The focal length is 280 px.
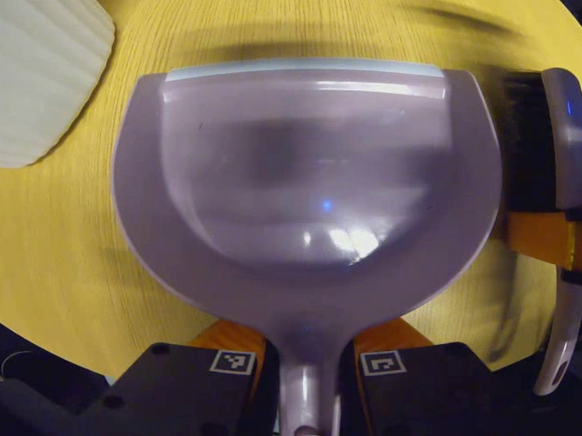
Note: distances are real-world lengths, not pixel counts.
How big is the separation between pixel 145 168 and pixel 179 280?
6.8cm

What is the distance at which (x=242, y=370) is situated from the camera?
2.85 inches

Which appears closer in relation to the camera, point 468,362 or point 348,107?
point 468,362

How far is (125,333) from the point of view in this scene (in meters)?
0.162

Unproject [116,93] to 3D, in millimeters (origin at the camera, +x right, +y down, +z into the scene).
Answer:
(-127, -96, 150)

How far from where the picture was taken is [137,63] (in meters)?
0.148

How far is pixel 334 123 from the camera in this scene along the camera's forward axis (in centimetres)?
13.1

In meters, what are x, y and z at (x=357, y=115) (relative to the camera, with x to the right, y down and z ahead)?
(0.033, -0.058, 0.129)

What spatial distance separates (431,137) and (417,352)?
0.119 meters

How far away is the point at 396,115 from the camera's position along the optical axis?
12.8cm

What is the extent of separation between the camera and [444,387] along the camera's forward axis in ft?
0.179

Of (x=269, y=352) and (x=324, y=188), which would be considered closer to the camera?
(x=269, y=352)

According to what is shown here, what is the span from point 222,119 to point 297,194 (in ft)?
0.195

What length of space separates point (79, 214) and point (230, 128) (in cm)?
13.2

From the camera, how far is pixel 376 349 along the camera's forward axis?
0.282ft

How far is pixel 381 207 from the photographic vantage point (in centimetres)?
13.5

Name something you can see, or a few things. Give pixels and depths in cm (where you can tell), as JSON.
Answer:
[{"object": "dustpan", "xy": [309, 180], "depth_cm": 13.7}, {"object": "bin", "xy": [4, 93]}, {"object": "worktop", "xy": [39, 241]}]

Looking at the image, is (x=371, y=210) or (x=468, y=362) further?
(x=371, y=210)
